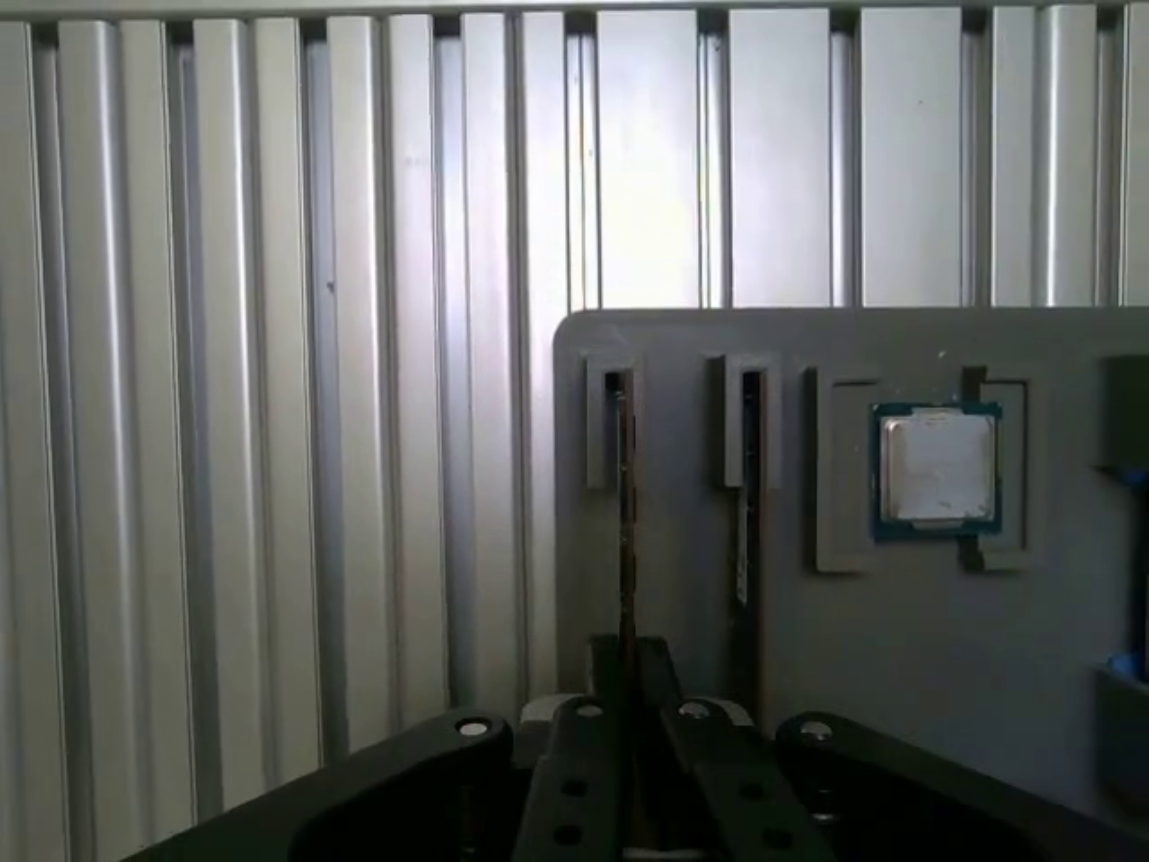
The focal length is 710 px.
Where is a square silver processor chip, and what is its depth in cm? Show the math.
Pixel: (939, 449)
Edges: (938, 408), (938, 527)
Apparent size = 527 − 408 = 119 px
Physical size ≈ 3.3 cm
Depth = focal length × physical size / apparent size = 710 × 3.3 / 119 = 19.7 cm
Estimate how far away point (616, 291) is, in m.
0.211
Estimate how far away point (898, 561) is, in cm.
20.6
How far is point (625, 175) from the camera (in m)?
0.210
